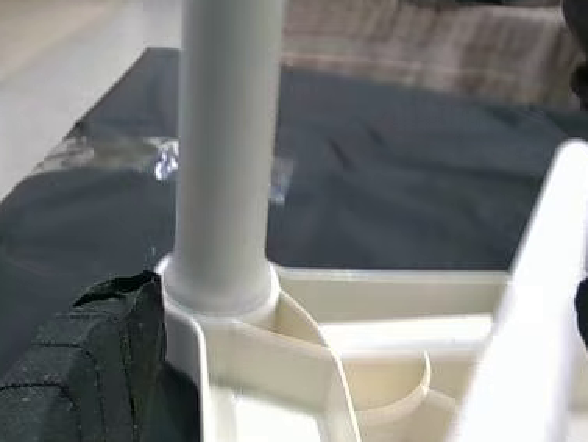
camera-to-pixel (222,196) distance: 227 mm.
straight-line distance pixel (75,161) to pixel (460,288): 263 mm.
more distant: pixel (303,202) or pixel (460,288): Pixel (303,202).
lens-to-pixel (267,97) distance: 214 mm.
